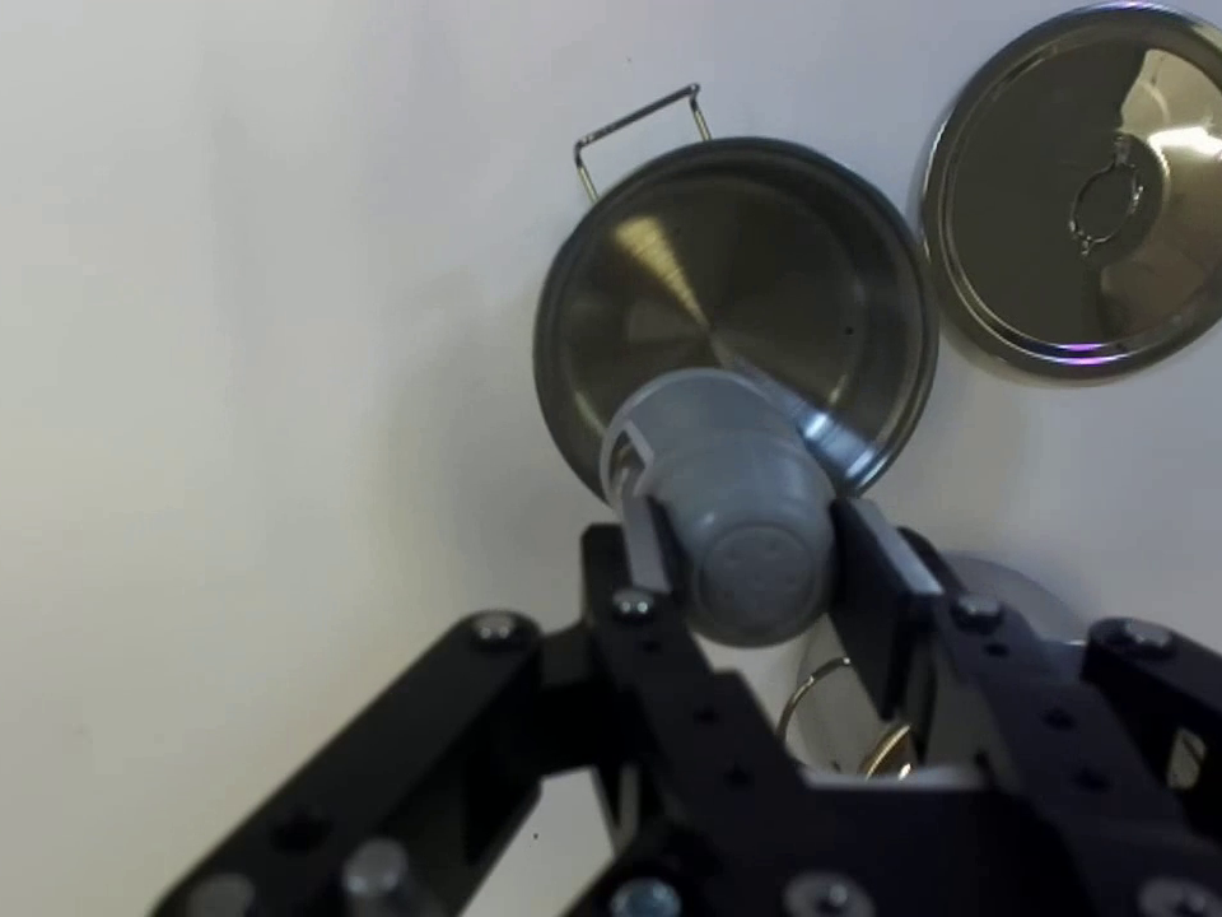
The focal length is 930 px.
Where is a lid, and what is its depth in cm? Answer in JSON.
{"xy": [1106, 191], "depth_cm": 25.4}
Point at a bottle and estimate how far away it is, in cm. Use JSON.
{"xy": [712, 447], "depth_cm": 17.0}
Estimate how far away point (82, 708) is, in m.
0.294
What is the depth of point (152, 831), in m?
0.305
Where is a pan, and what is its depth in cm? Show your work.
Pixel: (775, 256)
Edge pixels: (542, 290), (928, 288)
Size in pixels = sqrt((928 - 542)^2 + (290 - 288)^2) = 386 px
Actual size ≈ 9.6 cm
Distance = focal length * actual size / size in pixels = 930 * 9.6 / 386 = 23.1 cm
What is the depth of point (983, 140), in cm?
25.0
